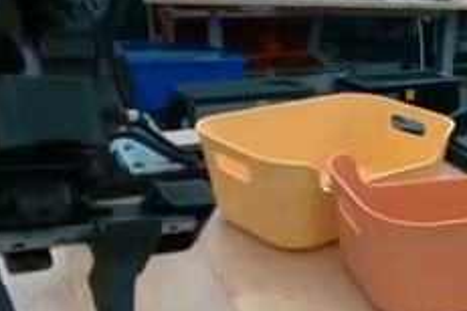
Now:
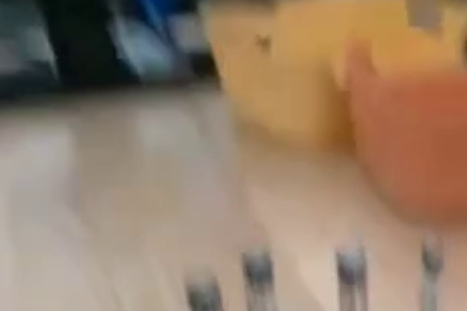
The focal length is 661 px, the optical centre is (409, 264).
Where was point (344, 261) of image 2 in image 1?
out of view
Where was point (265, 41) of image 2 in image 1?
[254, 148]
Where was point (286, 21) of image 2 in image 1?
[274, 129]
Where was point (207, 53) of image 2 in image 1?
[199, 153]
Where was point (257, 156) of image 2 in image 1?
[244, 257]
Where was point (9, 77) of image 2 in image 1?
hidden
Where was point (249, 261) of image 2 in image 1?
out of view
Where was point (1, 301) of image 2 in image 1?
out of view
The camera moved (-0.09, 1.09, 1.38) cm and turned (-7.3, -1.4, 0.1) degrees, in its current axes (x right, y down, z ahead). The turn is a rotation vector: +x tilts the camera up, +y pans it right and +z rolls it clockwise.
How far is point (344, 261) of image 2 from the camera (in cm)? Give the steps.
In image 1: out of view, so can't triangulate
Estimated depth: about 30.2 cm
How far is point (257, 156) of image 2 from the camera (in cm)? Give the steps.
In image 1: (244, 257)
Lens distortion: small
Without the rotation = (244, 257) rotated by (7.3, 1.4, -0.1) degrees = (260, 173)
Disparity in y = 173 - 156 = 17 px
Pixels from centre = 173 - 264 = -91 px
Depth = (focal length * move down - pixels from centre * move ahead) / disparity = (661 * 1.09 - (-91) * 1.38) / 17 = (720.49 - (-125.58)) / 17 = 846.07 / 17 = 49.8 cm
